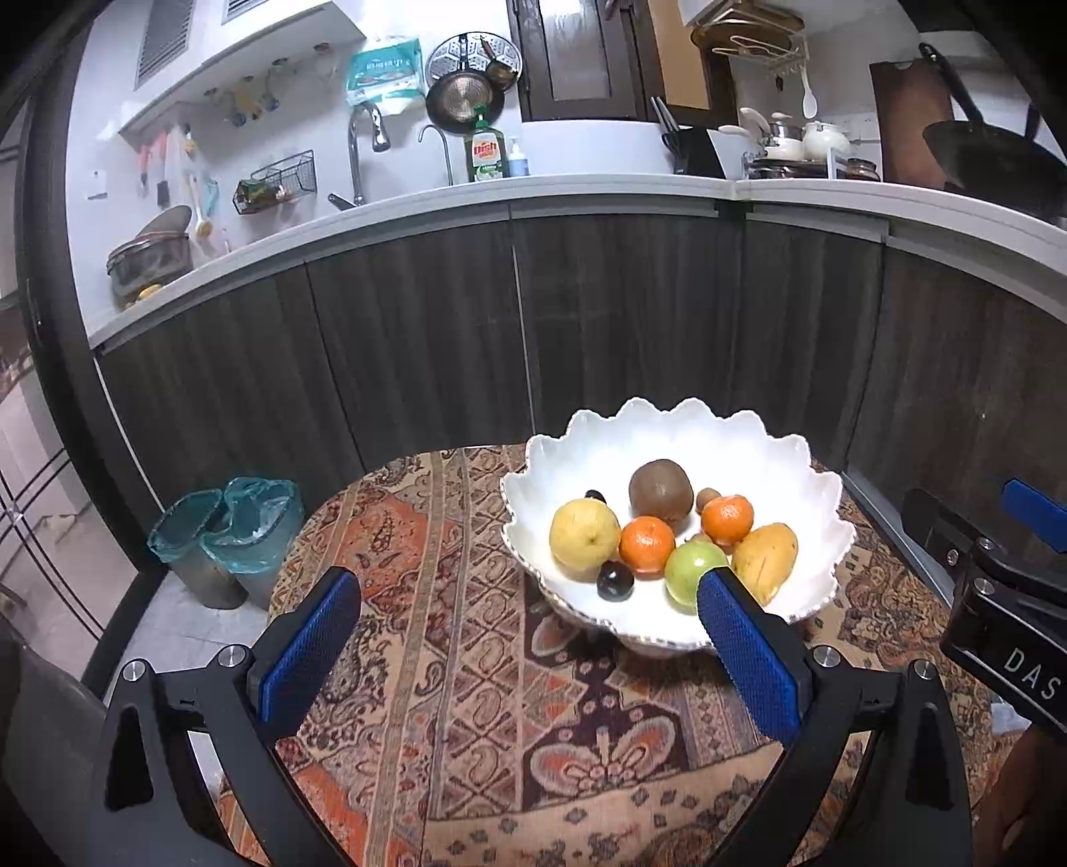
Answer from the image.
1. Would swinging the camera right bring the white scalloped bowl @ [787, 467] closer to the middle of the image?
Yes
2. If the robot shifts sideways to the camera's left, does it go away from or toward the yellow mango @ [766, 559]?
Away from
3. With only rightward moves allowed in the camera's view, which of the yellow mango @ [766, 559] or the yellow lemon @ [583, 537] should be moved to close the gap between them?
The yellow lemon
